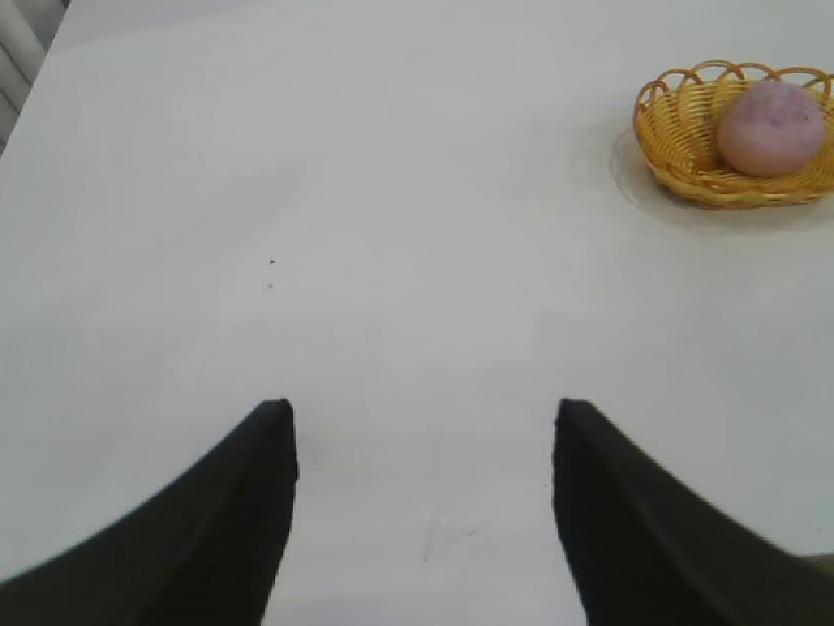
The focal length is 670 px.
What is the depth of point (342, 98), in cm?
49.7
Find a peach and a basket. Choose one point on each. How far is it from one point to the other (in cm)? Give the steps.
Peach: at (772, 127), depth ≈ 40.3 cm
Basket: at (671, 144), depth ≈ 44.1 cm
Gap across the image ≈ 4.5 cm
Depth gap = 44.1 − 40.3 = 3.8 cm
Straight-line distance = √(gap across the image² + depth gap²) = √(4.5² + 3.8²) = 5.9 cm
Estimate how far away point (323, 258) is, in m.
0.40
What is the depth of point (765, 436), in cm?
33.2
